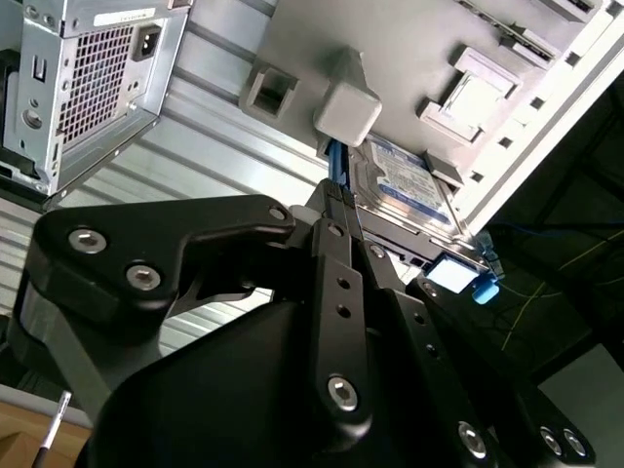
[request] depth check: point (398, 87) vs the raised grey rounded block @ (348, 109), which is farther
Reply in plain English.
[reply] Between point (398, 87) and the raised grey rounded block @ (348, 109), the one lying at greater depth is point (398, 87).
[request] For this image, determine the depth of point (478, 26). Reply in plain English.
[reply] The photo places point (478, 26) at a depth of 297mm.
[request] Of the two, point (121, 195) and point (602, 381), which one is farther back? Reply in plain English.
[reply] Given point (121, 195) and point (602, 381), the farther one from the lens is point (602, 381).
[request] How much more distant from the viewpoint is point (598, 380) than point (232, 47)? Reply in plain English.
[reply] Point (598, 380) sits deeper in the scene than point (232, 47), by 1196mm.
